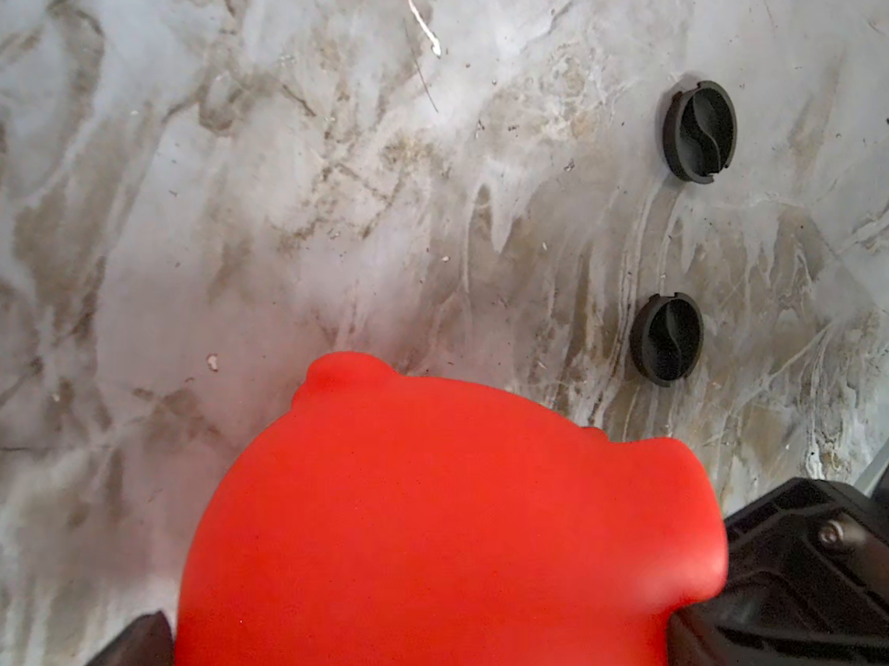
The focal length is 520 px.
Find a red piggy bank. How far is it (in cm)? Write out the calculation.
Location: (448, 560)
Opposite edges: (184, 571), (725, 571)
Apparent size = 725 − 184 = 541 px
Actual size ≈ 8.9 cm
Depth = focal length × actual size / apparent size = 520 × 8.9 / 541 = 8.6 cm
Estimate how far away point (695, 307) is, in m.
0.215
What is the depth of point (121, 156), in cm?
12.7
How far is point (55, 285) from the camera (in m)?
0.124
